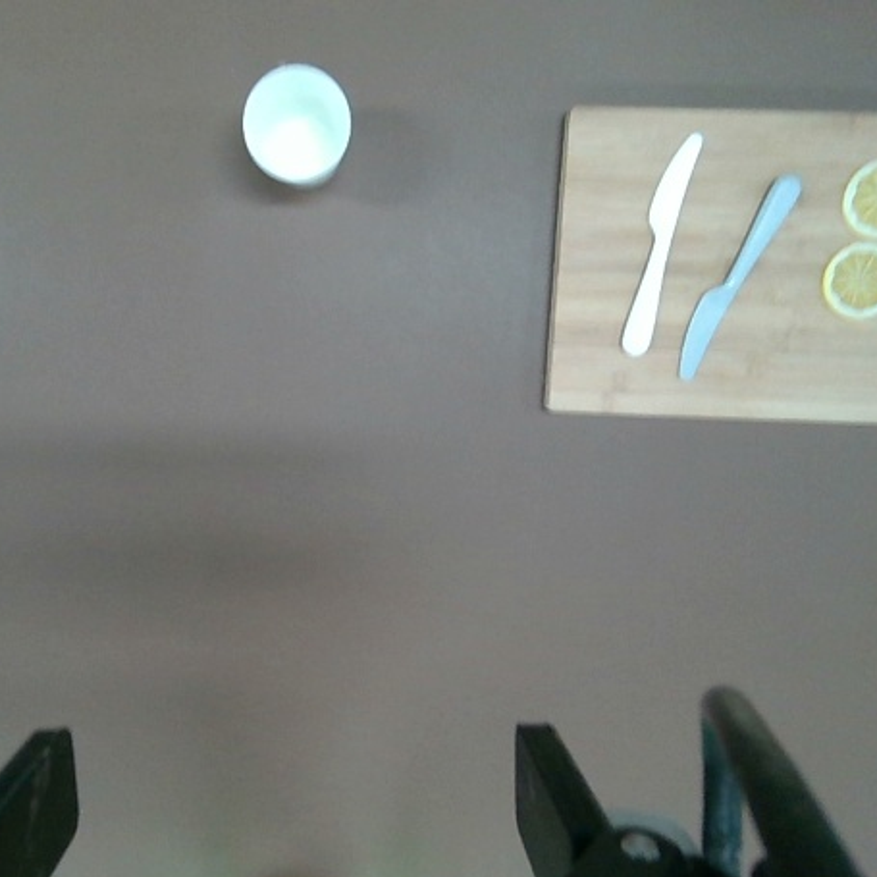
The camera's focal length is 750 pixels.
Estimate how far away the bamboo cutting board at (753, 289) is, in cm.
59.5
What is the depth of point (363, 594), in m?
0.670
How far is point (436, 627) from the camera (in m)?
0.673
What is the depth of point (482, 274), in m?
0.618
